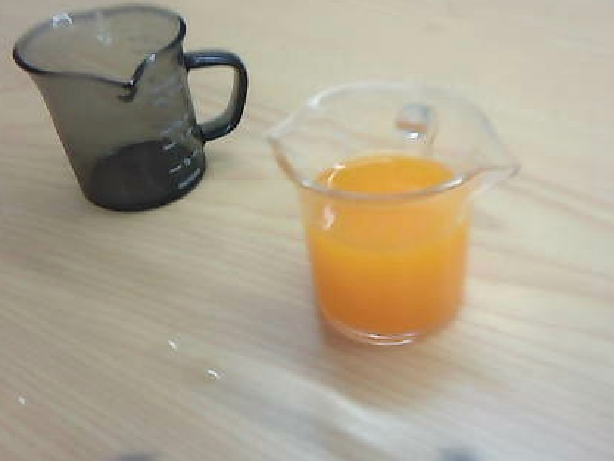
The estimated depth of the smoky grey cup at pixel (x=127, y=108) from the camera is 230 millimetres.
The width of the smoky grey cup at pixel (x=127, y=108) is 69 millimetres.
